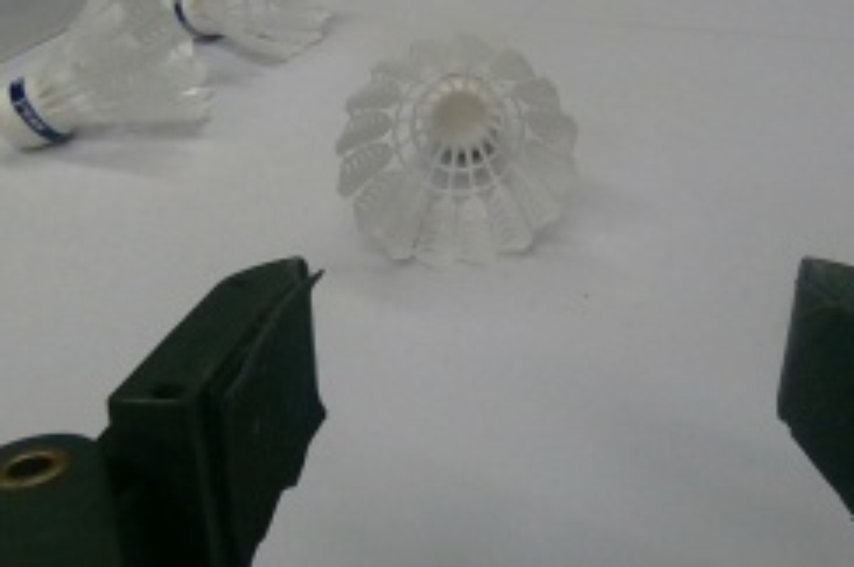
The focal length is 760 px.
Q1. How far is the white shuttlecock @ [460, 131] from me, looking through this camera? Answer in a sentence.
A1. Along the camera's viewing axis, the white shuttlecock @ [460, 131] is 212 millimetres out.

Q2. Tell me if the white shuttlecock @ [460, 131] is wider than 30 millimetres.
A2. Yes

